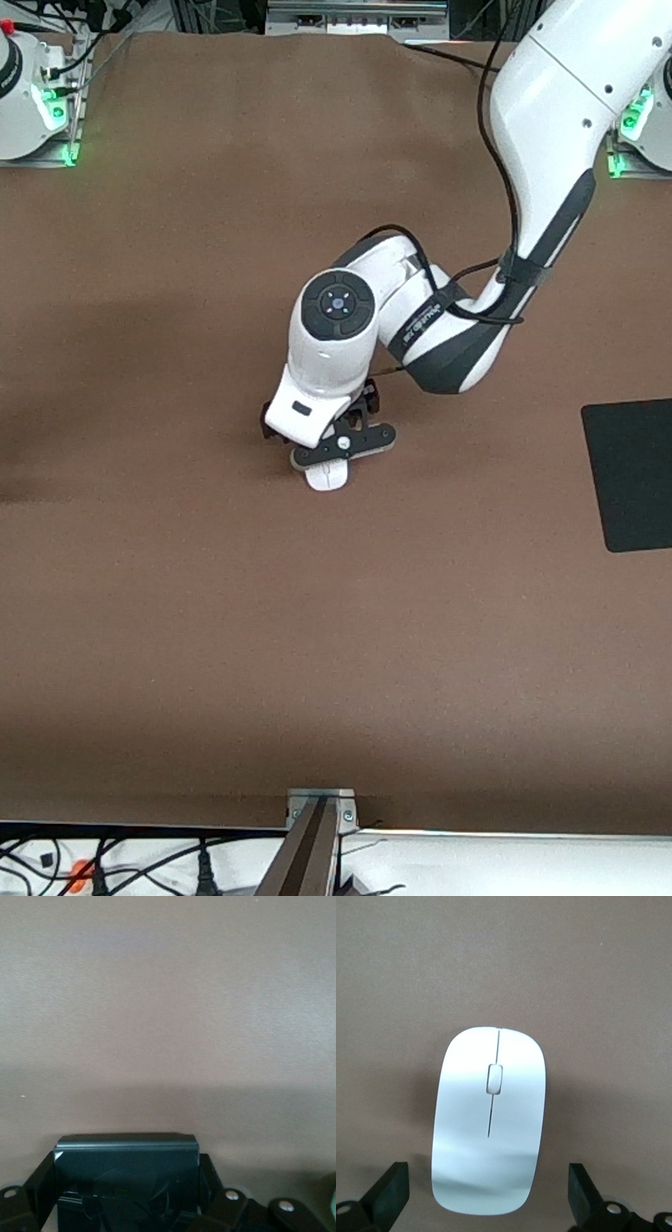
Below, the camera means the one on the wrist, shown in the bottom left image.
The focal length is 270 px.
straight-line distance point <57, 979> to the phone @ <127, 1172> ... 4.2 inches.
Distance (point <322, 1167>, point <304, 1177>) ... 0.5 inches.
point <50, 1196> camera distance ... 5.1 inches.
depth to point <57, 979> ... 5.6 inches.
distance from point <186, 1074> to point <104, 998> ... 2.4 inches.
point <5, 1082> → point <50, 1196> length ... 2.5 inches.
